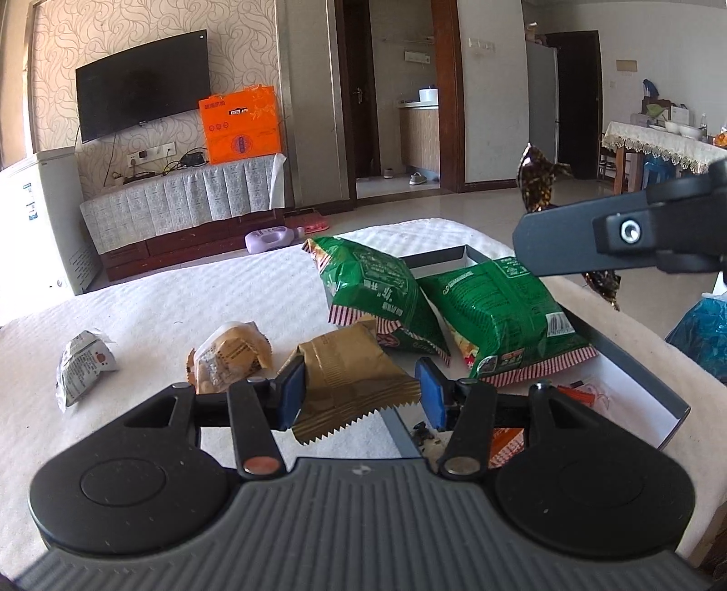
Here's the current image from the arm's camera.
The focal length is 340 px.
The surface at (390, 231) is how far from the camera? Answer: It's 55.2 centimetres away.
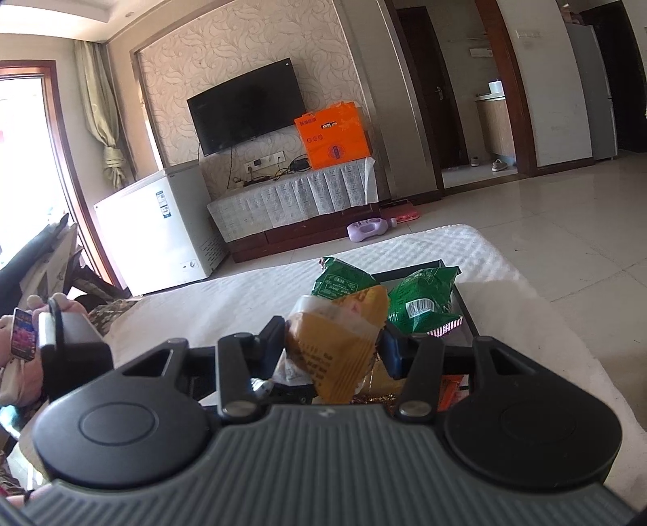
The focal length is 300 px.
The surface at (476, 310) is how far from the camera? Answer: It's 34.4 centimetres away.
